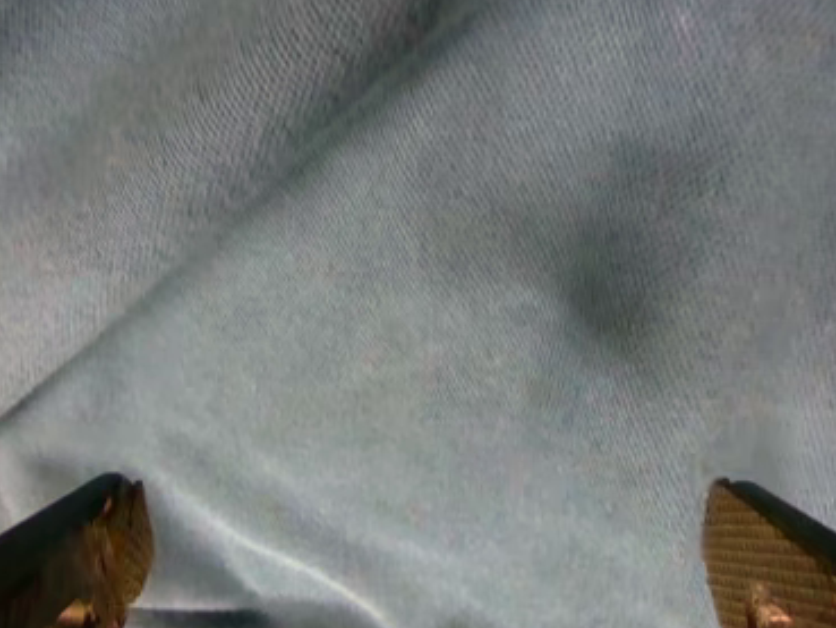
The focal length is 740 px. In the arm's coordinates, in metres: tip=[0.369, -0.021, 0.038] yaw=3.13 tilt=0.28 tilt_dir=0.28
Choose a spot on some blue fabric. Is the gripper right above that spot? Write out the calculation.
Blue fabric: pixel (456, 245)
Going straight down, the gripper lands at: (497, 307)
Offset right in the picture ≈ -0.007 m
Offset up in the picture ≈ 0.012 m
Picture right, in the arm's axes = (cos(yaw), sin(yaw)) = (cos(3.13), sin(3.13)) = (-1.000, 0.012)
Picture up, in the arm's axes = (-sin(yaw), cos(yaw)) = (-0.012, -1.000)
Move = offset right × picture right + offset up × picture up = -0.007 × (-1.000, 0.012) + 0.012 × (-0.012, -1.000) = (0.007, -0.012) m
Goal = tip + move = (0.369, -0.021) + (0.007, -0.012) = (0.376, -0.033) m
Length of the move = √(0.007² + (-0.012)²) = 0.014 m
Lined up (within 0.02 m)? 0.014 < 0.02, so yes
